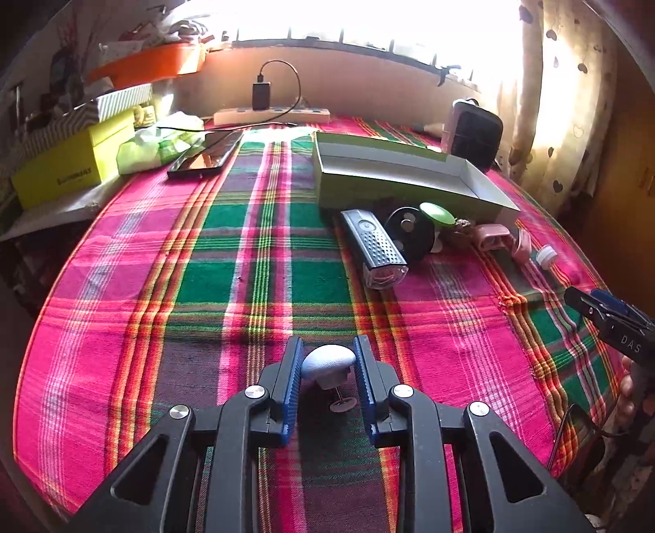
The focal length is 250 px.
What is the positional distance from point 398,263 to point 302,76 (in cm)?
61.7

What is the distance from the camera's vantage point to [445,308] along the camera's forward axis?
0.161 metres

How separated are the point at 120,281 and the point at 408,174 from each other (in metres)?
0.342

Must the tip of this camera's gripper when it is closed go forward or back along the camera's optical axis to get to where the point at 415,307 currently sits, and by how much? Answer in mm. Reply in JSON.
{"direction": "forward", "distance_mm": 28}

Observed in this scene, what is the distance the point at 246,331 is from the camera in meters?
0.130

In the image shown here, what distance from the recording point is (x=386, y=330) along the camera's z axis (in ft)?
0.471

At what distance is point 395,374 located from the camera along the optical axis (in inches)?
3.45

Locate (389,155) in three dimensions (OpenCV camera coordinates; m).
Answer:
(0.086, -0.173, 0.318)

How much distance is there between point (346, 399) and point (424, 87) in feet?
2.531

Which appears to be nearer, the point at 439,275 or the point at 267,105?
the point at 439,275

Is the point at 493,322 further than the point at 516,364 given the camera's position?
Yes

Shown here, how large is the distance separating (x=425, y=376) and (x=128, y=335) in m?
0.176

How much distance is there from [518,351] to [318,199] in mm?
203

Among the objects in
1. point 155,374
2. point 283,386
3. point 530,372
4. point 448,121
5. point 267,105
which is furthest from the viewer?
point 267,105

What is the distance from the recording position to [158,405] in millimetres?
94

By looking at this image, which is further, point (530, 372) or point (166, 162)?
point (166, 162)

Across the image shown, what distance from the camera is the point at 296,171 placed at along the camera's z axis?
274 mm

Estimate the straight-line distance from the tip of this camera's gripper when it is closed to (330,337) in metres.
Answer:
0.007

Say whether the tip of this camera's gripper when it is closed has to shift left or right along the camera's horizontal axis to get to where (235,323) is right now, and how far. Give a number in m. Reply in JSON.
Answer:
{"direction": "left", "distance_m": 0.051}

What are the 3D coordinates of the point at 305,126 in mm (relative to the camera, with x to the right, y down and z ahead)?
(-43, -299, 434)

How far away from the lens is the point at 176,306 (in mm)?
137

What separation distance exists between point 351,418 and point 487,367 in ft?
0.307

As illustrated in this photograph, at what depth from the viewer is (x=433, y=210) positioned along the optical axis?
0.190m

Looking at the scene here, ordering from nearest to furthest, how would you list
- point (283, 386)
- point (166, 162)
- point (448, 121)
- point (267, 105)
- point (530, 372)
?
point (283, 386), point (530, 372), point (166, 162), point (448, 121), point (267, 105)

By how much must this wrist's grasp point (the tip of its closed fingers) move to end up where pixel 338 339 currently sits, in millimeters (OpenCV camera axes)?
(6, -1, 6)

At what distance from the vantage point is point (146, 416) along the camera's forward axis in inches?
3.47

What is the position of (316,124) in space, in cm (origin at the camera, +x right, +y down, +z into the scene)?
(-2.4, -32.3, 45.8)
